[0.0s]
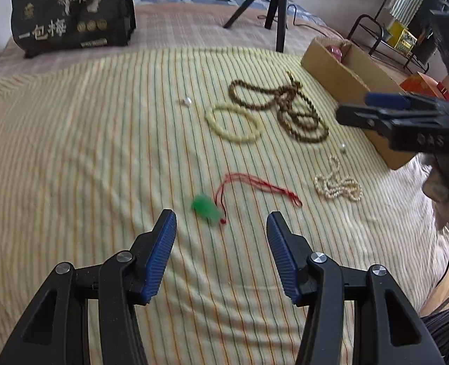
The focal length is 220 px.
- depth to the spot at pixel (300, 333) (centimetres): 15.0
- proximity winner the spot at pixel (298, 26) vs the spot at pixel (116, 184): spot at pixel (116, 184)
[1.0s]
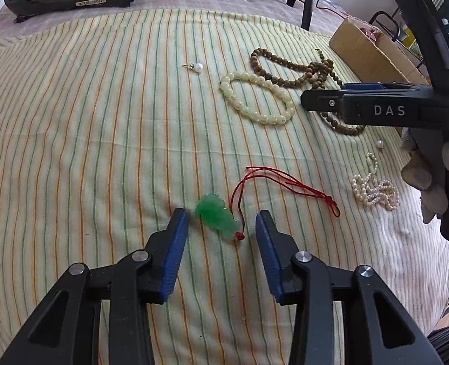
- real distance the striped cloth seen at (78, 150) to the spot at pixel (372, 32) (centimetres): 48.7
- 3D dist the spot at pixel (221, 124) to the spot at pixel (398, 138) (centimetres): 25.2
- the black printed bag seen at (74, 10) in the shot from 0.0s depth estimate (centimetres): 18.5
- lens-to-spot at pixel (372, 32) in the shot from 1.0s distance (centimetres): 26.5
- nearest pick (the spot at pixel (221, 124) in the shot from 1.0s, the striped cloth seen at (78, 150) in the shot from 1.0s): striped cloth seen at (78, 150) in the shot from 1.0s
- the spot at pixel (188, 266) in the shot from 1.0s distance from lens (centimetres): 11.4
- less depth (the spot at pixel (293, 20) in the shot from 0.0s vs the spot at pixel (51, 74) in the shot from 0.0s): spot at pixel (51, 74) in the shot from 0.0s
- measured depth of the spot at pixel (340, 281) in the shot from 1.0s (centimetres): 6.7
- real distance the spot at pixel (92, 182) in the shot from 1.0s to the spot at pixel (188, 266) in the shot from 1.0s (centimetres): 7.5
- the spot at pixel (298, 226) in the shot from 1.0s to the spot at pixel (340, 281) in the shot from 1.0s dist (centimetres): 7.3
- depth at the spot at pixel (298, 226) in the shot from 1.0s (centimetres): 13.9
